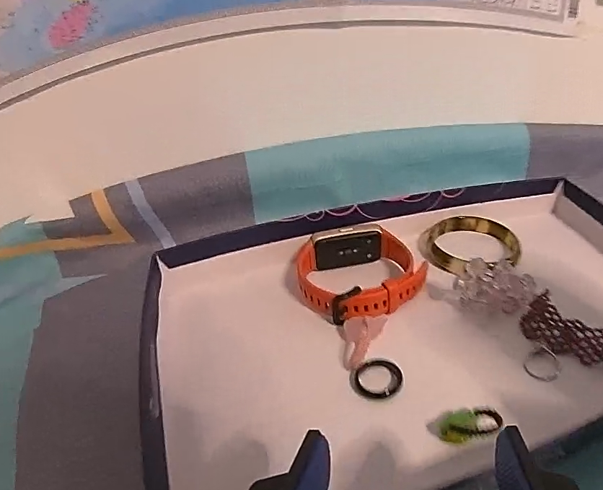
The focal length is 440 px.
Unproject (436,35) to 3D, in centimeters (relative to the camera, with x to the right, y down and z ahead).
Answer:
(9.9, -17.9, 32.9)

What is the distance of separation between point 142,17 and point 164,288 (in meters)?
0.19

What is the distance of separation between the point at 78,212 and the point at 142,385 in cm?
19.8

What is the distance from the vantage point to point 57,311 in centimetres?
27.4

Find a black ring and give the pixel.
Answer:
(379,379)

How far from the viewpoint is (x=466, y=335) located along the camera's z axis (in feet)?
0.70

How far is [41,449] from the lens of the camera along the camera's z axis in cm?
18.2

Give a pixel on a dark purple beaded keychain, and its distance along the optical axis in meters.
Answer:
(566, 335), 0.194 meters

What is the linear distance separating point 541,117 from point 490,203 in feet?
0.54

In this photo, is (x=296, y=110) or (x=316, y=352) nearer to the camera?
(x=316, y=352)

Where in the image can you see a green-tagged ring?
(469,423)

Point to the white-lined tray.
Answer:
(191,367)

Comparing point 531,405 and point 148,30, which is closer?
point 531,405

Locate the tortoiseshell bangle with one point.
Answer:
(469, 245)

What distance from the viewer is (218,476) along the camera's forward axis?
0.537 ft

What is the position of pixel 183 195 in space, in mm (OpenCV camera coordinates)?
(-91, -39, 332)

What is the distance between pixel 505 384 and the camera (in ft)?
0.60

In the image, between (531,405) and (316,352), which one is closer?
(531,405)

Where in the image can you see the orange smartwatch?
[361, 281]

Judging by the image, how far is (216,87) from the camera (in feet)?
1.05

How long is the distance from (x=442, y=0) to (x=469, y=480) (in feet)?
1.13

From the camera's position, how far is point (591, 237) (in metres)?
0.27

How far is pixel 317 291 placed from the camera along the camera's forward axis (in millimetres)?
231
